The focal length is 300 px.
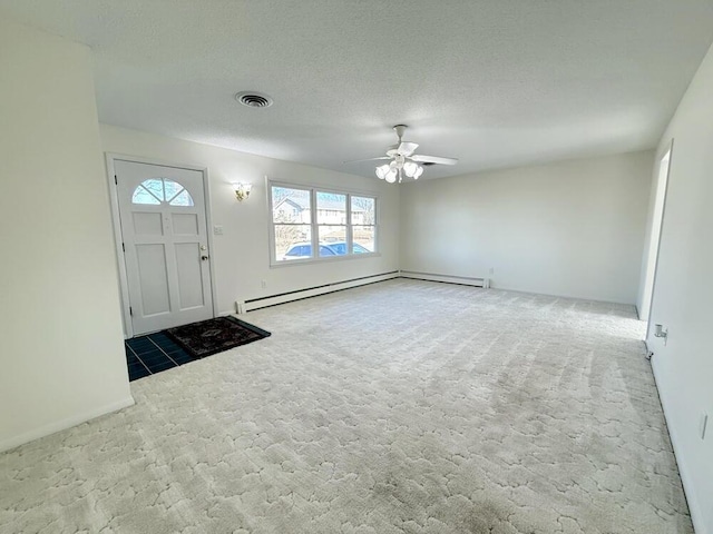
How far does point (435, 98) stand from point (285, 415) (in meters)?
2.86

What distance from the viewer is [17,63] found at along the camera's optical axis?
170 cm

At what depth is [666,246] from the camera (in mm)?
2637

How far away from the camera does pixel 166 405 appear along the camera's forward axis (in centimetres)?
224

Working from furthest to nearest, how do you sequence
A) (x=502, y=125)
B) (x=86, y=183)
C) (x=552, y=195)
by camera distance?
(x=552, y=195) → (x=502, y=125) → (x=86, y=183)

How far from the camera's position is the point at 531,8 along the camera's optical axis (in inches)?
61.3

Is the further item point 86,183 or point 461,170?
point 461,170

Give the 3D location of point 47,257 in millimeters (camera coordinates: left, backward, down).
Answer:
(1924, -1854, -59)

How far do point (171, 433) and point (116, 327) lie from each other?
2.85ft

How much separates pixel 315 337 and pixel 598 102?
3682 mm

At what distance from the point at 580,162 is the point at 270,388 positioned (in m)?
5.87

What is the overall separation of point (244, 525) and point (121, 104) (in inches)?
136

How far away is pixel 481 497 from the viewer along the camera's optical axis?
1452mm

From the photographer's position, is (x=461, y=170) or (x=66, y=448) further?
(x=461, y=170)

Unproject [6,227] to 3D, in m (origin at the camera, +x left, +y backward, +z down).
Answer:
(2.01, -1.71, -0.23)

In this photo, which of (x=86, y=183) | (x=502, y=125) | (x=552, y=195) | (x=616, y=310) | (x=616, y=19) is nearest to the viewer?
(x=616, y=19)

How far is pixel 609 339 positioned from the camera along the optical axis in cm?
336

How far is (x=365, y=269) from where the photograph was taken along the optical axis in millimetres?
6848

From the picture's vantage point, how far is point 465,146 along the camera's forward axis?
4145mm

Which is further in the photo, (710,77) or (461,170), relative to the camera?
(461,170)

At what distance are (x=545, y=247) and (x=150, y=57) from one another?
6.09 metres

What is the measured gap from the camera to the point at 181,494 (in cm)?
148

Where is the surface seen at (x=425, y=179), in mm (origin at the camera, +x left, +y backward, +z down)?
(-1580, -6875, -2017)
